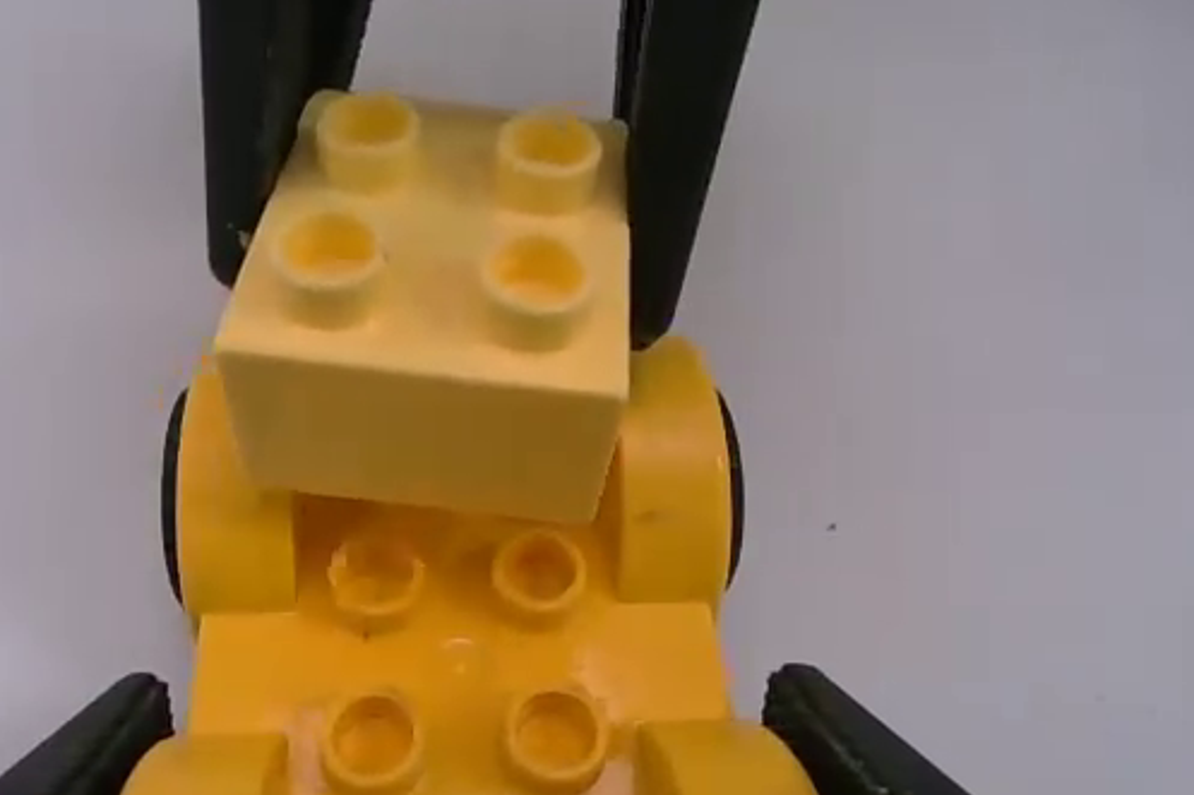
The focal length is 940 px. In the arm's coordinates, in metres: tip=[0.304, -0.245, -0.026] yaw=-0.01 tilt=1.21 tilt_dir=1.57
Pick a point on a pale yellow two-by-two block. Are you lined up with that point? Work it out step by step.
Pale yellow two-by-two block: pixel (426, 296)
Where the gripper would land, going straight down: (477, 723)
Gap right in the image: about -0.003 m
Gap up in the image: about 0.019 m
Image right, in the arm's axes = (cos(yaw), sin(yaw)) = (cos(-0.01), sin(-0.01)) = (1.000, -0.010)
Image up, in the arm's axes = (-sin(yaw), cos(yaw)) = (0.010, 1.000)
Move = gap right * image right + gap up * image up = -0.003 * (1.000, -0.010) + 0.019 * (0.010, 1.000) = (-0.003, 0.019) m
New position = tip + move = (0.304, -0.245) + (-0.003, 0.019) = (0.301, -0.226) m
Distance to move = sqrt((-0.003)^2 + 0.019^2) = 0.019 m
Lined up (within 0.02 m)? 0.019 < 0.02, so yes
